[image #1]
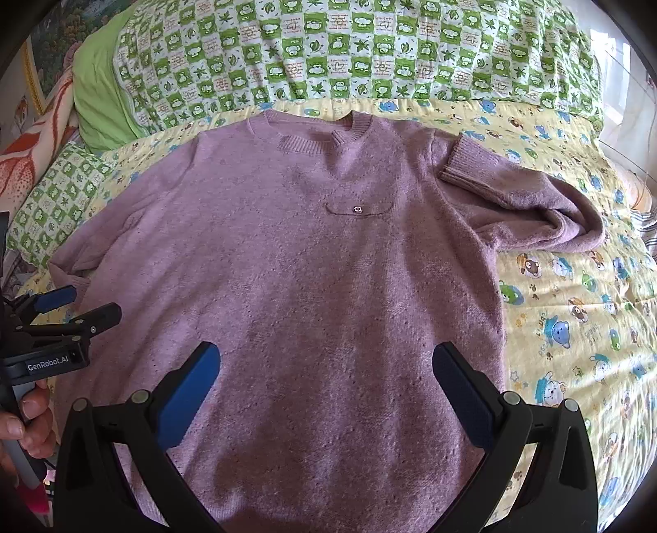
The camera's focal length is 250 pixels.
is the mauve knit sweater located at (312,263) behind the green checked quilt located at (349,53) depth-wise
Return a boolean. false
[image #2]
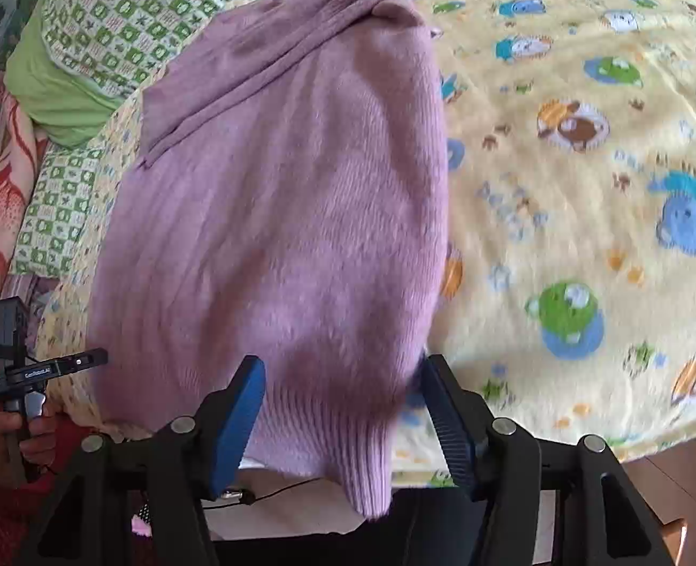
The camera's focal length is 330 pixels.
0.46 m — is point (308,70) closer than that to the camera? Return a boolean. true
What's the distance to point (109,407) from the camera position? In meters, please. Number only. 0.28
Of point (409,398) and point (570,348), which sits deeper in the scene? point (409,398)
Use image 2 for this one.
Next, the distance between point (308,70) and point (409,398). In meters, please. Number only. 0.26
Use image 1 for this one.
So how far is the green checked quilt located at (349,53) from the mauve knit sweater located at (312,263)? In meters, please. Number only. 0.42
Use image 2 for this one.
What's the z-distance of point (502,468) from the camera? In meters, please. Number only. 0.06
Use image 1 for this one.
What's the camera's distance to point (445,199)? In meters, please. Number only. 0.25
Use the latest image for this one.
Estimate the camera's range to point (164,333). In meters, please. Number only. 0.22
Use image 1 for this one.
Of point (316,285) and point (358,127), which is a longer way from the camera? point (358,127)
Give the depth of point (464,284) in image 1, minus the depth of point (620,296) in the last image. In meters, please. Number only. 0.10
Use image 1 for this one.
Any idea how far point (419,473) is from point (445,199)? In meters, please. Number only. 0.26
